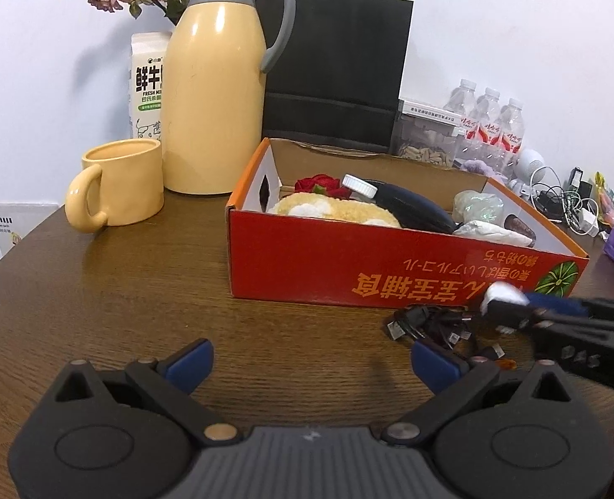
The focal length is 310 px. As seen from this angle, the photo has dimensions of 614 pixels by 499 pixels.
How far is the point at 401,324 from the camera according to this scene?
0.198 meters

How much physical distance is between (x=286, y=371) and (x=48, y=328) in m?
0.178

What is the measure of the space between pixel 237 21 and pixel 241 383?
0.369 m

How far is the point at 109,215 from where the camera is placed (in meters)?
0.282

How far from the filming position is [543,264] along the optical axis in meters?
0.207

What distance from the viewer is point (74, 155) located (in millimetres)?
595

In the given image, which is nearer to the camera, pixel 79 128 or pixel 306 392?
pixel 306 392

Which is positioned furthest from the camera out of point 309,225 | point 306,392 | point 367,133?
point 367,133

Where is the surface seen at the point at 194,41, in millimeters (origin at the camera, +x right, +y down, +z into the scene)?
(-130, -241, 283)

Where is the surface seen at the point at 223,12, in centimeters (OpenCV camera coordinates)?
(-9.8, -27.9, 27.8)

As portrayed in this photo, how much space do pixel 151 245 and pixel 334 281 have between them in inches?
7.03

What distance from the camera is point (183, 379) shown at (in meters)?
0.105

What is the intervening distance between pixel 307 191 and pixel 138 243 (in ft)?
0.552

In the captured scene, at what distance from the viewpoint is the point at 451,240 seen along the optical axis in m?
0.193

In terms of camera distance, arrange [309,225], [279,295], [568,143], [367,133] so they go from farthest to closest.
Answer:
[568,143] → [367,133] → [279,295] → [309,225]

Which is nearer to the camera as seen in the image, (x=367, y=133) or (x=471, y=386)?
(x=471, y=386)

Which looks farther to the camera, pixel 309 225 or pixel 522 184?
pixel 522 184

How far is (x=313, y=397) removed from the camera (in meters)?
0.158

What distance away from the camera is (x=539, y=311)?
0.145m

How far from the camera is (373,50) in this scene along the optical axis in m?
0.410

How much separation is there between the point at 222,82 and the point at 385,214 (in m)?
0.246

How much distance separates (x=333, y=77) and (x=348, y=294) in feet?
1.241

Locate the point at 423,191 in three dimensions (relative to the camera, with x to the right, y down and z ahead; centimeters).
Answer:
(16.3, -8.3, 41.3)
